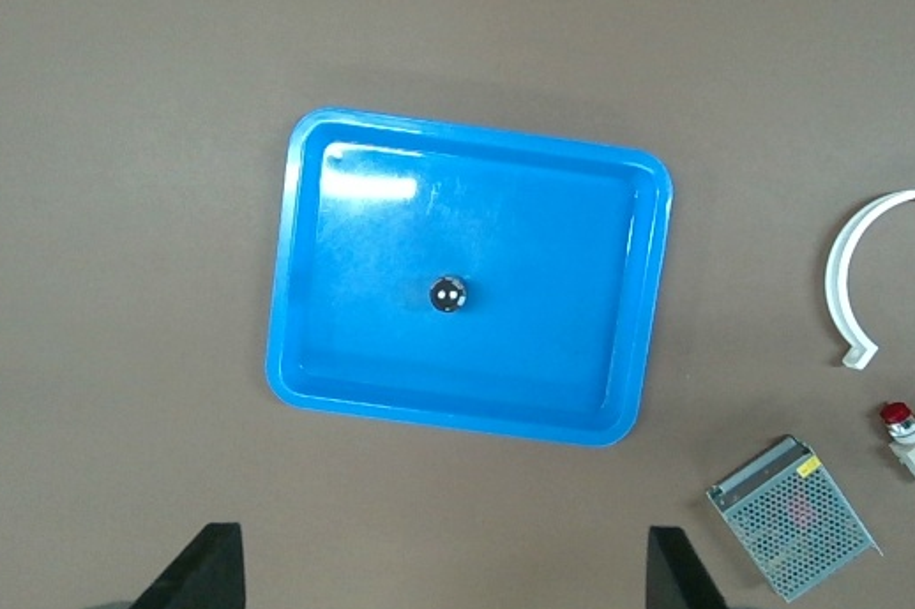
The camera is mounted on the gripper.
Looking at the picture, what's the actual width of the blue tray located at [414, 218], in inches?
13.1 inches
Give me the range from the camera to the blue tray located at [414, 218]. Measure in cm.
62.2 centimetres
